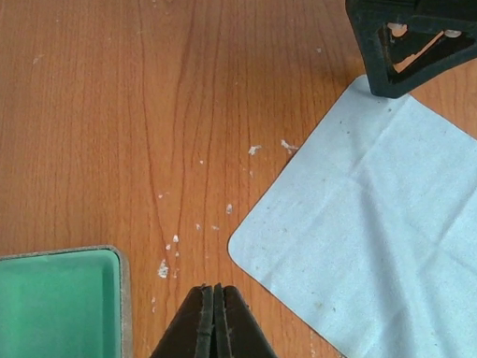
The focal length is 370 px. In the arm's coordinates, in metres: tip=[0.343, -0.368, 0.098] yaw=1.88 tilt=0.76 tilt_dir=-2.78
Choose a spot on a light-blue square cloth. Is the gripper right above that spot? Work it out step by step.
Light-blue square cloth: pixel (378, 235)
Going straight down, the gripper lands at: (213, 309)
Offset right in the picture ≈ 0.078 m
Offset up in the picture ≈ 0.033 m
Picture right, in the arm's axes = (cos(yaw), sin(yaw)) = (cos(1.88), sin(1.88)) = (-0.304, 0.953)
Picture up, in the arm's axes = (-sin(yaw), cos(yaw)) = (-0.953, -0.304)
Move = offset right × picture right + offset up × picture up = 0.078 × (-0.304, 0.953) + 0.033 × (-0.953, -0.304) = (-0.055, 0.064) m
Target = tip + move = (0.343, -0.368) + (-0.055, 0.064) = (0.288, -0.304) m
Length of the move = √((-0.055)² + 0.064²) = 0.084 m
Lined up (within 0.02 m)? 0.084 ≥ 0.02, so no
